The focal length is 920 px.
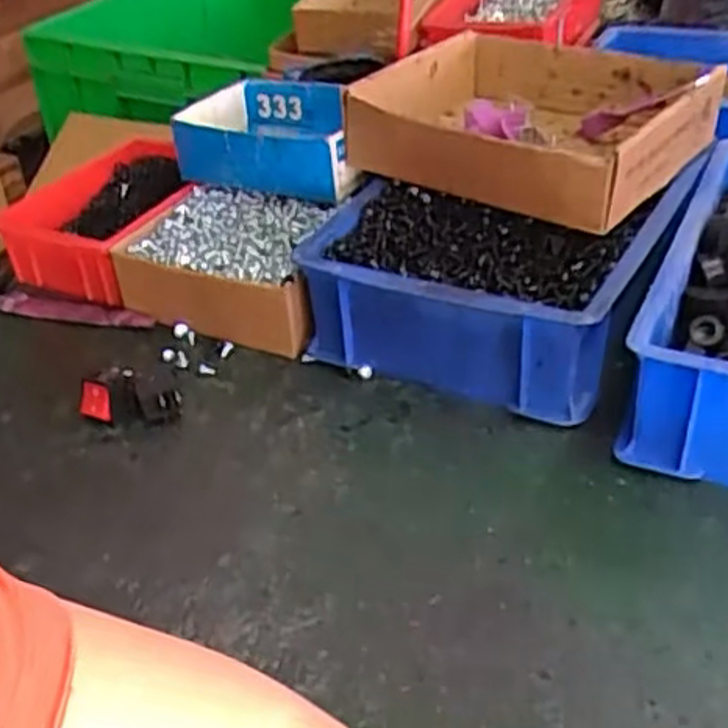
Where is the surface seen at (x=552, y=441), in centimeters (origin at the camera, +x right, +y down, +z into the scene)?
(11.4, 4.8, 56.8)

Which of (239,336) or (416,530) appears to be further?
(239,336)

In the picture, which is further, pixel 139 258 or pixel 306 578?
pixel 139 258

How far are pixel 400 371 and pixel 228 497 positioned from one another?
0.15m

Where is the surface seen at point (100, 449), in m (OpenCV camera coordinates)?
(-0.169, 0.055, 0.582)

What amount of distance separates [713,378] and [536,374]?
10.9 centimetres

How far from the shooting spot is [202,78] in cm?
114.1

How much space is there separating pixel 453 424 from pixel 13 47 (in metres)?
2.31

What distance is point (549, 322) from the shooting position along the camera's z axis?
53.4 cm

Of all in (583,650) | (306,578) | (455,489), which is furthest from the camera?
(455,489)

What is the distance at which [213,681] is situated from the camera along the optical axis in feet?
0.81

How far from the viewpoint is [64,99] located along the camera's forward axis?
1.27 meters

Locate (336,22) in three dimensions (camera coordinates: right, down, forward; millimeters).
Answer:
(-29, -343, 957)

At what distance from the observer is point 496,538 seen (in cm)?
49.6

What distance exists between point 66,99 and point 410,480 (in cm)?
95.9

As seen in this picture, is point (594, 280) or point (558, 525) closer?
point (558, 525)

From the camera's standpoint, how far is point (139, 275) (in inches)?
26.70

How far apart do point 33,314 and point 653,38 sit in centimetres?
62.9

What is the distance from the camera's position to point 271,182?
72.0 cm

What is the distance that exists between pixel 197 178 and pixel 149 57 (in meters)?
0.50

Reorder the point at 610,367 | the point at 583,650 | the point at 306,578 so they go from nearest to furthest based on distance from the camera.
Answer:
the point at 583,650, the point at 306,578, the point at 610,367

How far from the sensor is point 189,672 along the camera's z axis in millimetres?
248

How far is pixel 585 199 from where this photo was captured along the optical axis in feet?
1.96
